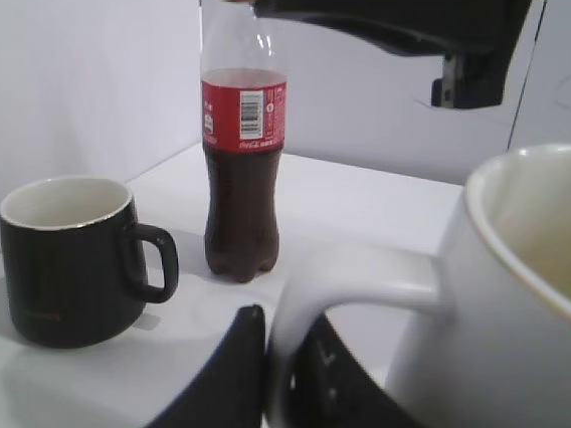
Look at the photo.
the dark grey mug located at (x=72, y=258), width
10.8 cm.
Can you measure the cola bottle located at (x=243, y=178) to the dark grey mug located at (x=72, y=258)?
12.9 cm.
